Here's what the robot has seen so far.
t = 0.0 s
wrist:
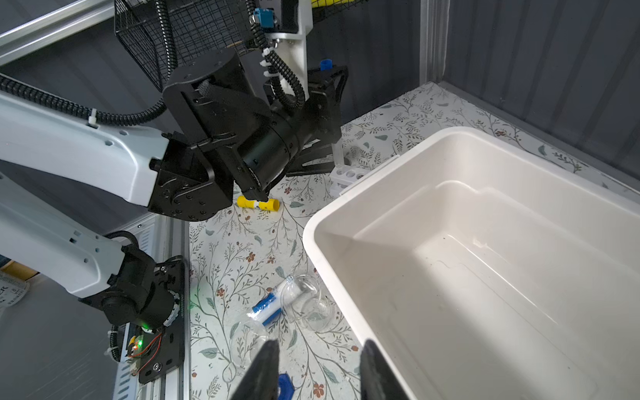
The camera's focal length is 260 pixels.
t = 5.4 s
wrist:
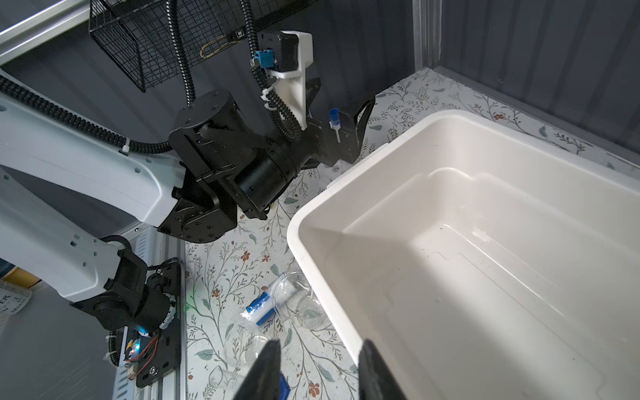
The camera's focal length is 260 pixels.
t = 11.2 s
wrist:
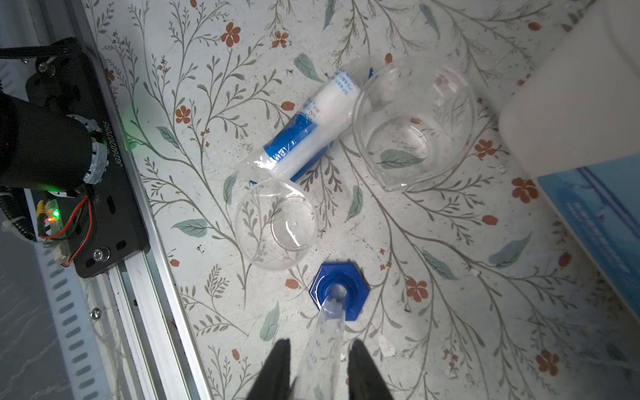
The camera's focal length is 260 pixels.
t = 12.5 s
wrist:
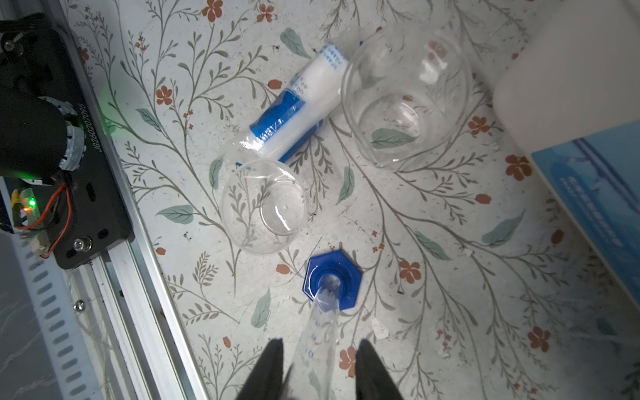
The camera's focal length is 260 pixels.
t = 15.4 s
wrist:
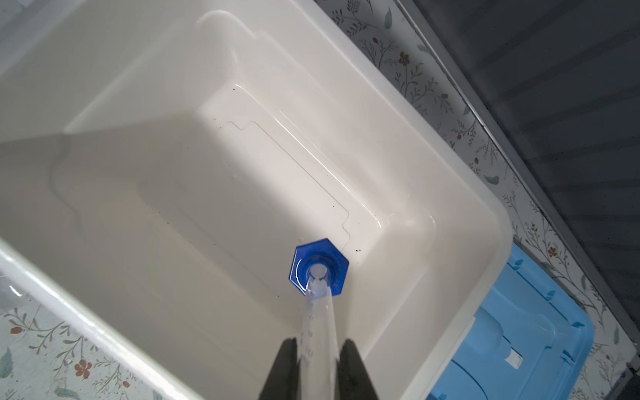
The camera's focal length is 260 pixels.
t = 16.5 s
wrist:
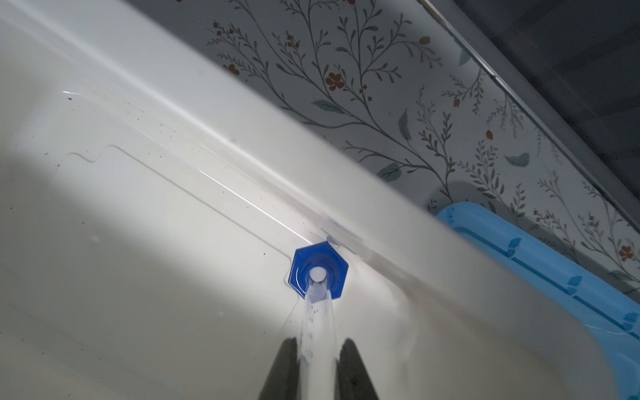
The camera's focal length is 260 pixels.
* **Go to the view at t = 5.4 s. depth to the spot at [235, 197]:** 0.295 metres
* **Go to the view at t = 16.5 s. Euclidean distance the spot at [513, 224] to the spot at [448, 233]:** 0.225 metres
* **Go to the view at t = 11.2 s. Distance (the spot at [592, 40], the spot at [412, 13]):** 0.138 metres
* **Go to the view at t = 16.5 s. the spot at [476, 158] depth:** 0.248 metres
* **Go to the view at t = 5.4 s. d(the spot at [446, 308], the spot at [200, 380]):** 0.361 metres
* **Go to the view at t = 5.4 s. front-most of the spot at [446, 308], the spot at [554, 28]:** the spot at [446, 308]
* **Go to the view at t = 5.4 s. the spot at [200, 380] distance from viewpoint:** 0.374 metres
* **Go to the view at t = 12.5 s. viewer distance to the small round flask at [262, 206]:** 0.200 metres
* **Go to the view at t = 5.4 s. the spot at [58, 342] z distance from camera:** 0.504 metres
